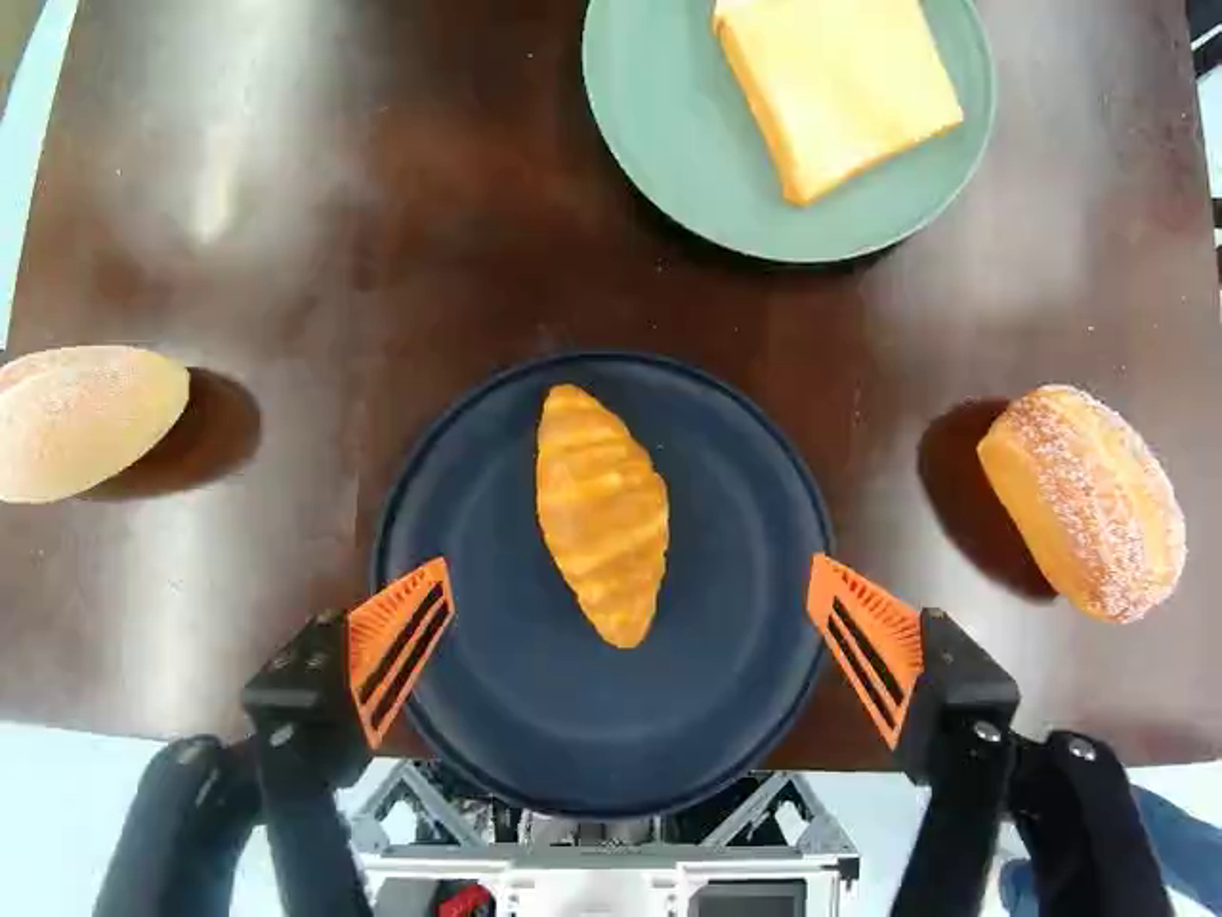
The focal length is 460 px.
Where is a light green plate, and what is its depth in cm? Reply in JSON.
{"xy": [659, 161], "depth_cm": 27.6}
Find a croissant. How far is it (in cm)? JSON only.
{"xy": [602, 512], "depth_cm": 22.7}
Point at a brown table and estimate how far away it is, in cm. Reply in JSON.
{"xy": [440, 249], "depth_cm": 27.9}
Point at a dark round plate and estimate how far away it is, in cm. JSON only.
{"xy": [606, 755], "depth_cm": 26.1}
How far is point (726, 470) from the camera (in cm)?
27.2
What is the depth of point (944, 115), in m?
0.267
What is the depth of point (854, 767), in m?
0.270
